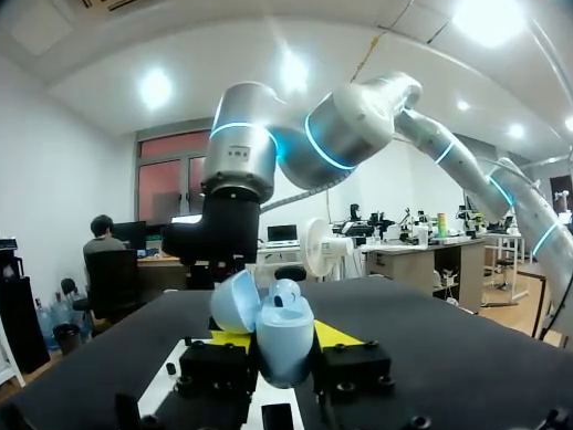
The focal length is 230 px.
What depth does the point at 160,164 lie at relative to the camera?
9.594ft

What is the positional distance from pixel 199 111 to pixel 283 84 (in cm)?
111.6

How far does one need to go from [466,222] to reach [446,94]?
165.8cm

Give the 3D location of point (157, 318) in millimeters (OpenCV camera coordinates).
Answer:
(-269, 211, 394)

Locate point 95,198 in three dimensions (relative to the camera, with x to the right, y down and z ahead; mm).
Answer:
(-2342, -266, 2155)

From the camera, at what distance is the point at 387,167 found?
282.9 cm

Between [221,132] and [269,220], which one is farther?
[269,220]

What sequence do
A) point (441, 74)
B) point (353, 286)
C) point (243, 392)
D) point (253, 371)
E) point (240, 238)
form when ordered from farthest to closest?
point (441, 74) → point (353, 286) → point (240, 238) → point (253, 371) → point (243, 392)

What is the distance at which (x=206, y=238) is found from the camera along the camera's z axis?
0.764ft

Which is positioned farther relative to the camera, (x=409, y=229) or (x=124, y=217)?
(x=124, y=217)

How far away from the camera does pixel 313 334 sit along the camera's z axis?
0.10m

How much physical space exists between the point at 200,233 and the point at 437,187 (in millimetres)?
3555

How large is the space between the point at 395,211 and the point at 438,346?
2856mm

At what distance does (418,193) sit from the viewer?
2851mm

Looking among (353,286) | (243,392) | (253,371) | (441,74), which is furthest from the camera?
(441,74)

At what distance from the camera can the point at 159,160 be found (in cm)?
290.7

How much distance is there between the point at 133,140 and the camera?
2.81m

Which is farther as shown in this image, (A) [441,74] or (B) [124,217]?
(B) [124,217]

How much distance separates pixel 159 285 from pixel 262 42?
2691mm

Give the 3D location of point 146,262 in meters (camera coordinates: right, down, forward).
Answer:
(-1.282, 0.412, 1.823)

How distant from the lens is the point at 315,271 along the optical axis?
3.918 ft

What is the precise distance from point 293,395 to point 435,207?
3.45 m

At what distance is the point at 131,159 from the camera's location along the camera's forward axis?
9.212 feet
